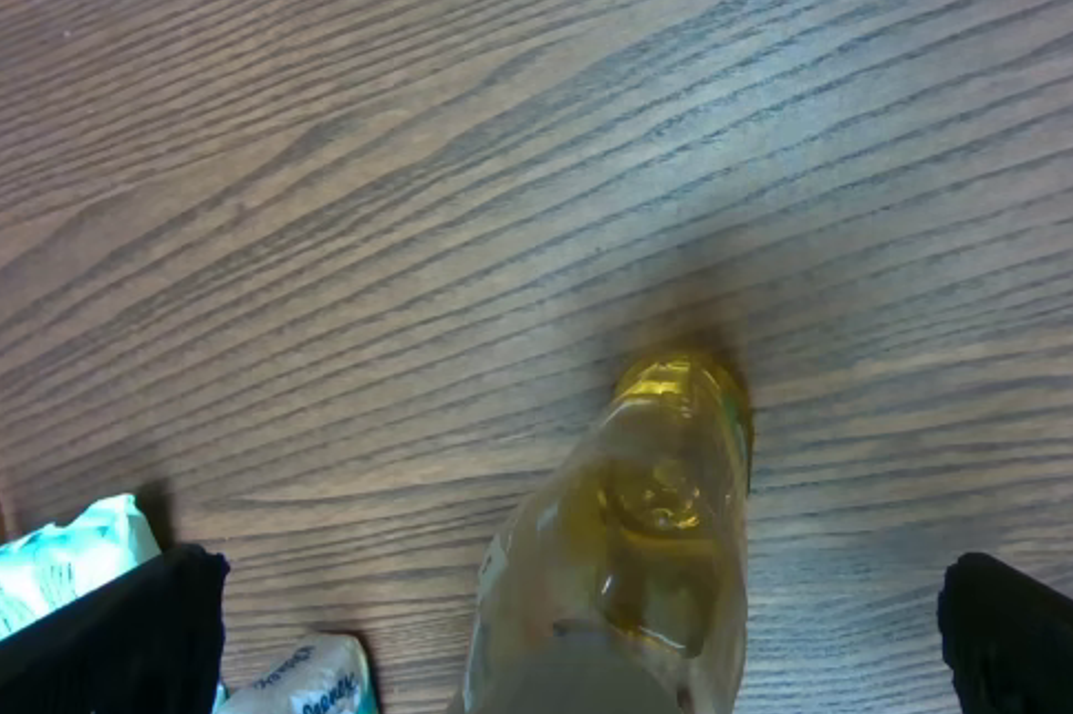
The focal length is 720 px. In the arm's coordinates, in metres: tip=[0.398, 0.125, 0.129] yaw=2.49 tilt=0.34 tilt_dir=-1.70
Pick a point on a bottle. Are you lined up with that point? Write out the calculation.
Bottle: at (651, 527)
Going straight down, the gripper lands at: (598, 586)
Offset right in the picture ≈ 0.006 m
Offset up in the picture ≈ 0.002 m
Picture right, in the arm's axes = (cos(yaw), sin(yaw)) = (cos(2.49), sin(2.49)) = (-0.795, 0.606)
Picture up, in the arm's axes = (-sin(yaw), cos(yaw)) = (-0.606, -0.795)
Move = offset right × picture right + offset up × picture up = 0.006 × (-0.795, 0.606) + 0.002 × (-0.606, -0.795) = (-0.006, 0.002) m
Target = tip + move = (0.398, 0.125) + (-0.006, 0.002) = (0.392, 0.127) m
Length of the move = √((-0.006)² + 0.002²) = 0.006 m
Lined up (within 0.02 m)? 0.006 < 0.02, so yes
